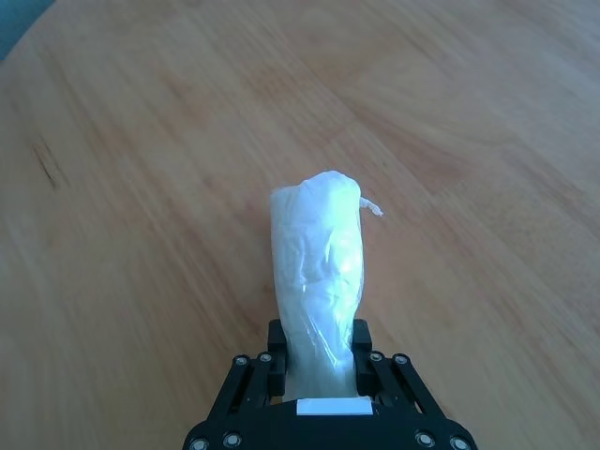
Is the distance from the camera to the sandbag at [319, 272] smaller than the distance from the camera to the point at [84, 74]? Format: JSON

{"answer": true}

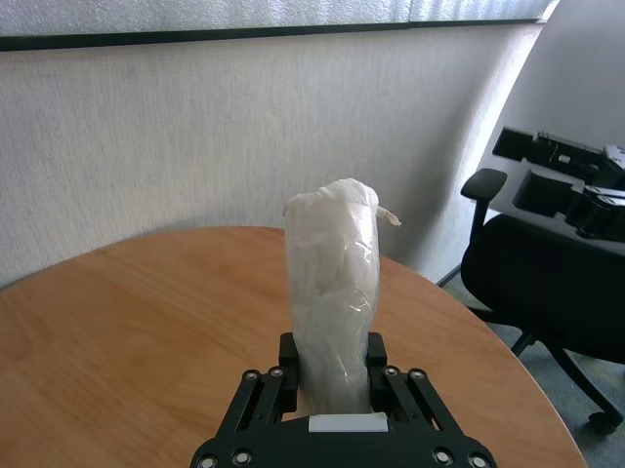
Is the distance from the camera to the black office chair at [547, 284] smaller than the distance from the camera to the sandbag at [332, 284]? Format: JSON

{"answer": false}

